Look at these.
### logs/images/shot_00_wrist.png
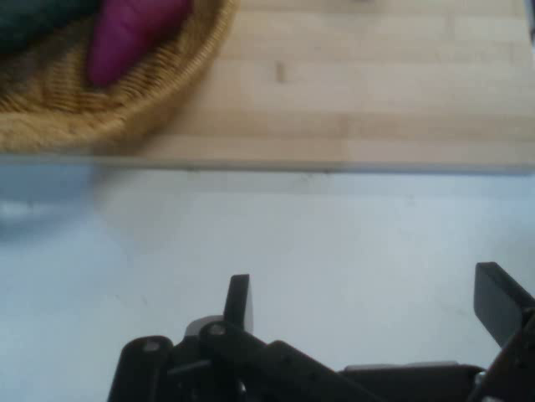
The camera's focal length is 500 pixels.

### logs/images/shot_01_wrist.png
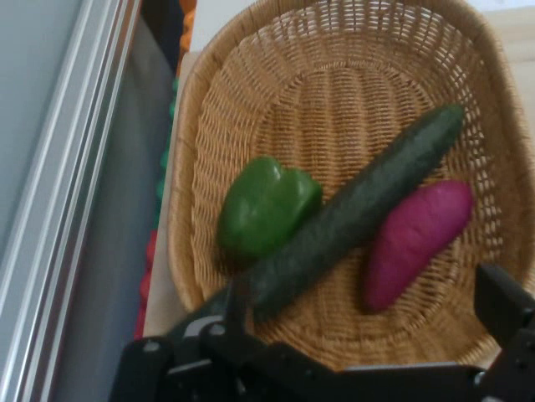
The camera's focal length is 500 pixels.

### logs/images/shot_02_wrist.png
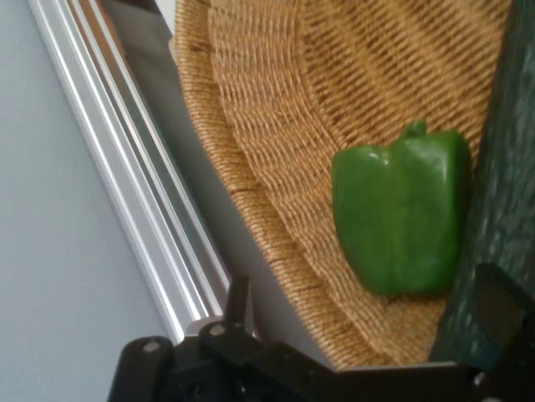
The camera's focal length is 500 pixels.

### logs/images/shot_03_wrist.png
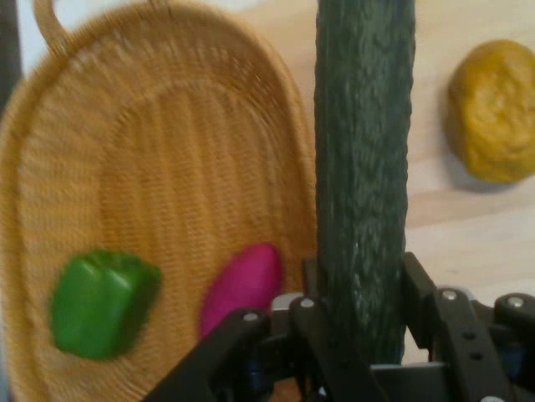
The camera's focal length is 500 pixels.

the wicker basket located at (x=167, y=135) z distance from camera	423 millimetres
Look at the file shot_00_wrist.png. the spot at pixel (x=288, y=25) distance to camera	445 millimetres
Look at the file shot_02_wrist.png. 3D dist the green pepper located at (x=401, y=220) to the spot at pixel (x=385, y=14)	134 millimetres
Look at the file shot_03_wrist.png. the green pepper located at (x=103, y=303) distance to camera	357 millimetres
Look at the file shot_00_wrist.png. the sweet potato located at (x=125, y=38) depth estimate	385 millimetres
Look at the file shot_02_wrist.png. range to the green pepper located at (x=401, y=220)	228 millimetres
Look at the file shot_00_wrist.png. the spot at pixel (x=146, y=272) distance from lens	380 millimetres
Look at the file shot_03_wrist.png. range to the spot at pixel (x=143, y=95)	432 millimetres
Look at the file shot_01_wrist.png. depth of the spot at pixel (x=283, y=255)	339 millimetres
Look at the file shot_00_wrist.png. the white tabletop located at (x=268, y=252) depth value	390 millimetres
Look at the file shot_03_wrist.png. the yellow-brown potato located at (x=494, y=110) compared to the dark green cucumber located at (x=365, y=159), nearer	the dark green cucumber
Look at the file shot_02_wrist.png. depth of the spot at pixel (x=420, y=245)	226 millimetres
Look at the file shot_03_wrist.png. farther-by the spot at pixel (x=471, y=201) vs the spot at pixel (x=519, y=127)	47 millimetres
